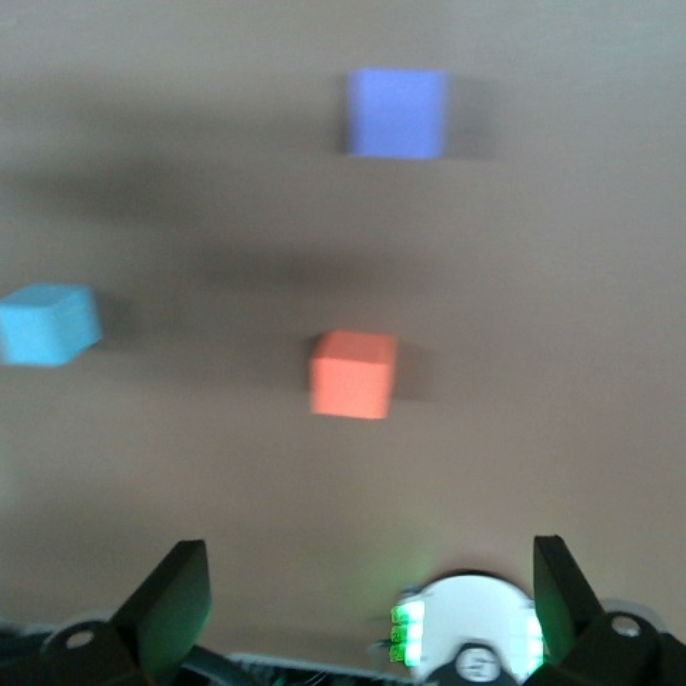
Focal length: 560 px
Split the photo with one vertical cut so the orange block at (352, 365) and the blue block at (43, 325) land in different parts: is the orange block at (352, 365) in the left or right part?
Answer:
right
If the blue block at (43, 325) and the orange block at (352, 365) were packed in a box in reverse order from how the photo shows them, which side would the orange block at (352, 365) be on, left or right?
Answer:
left
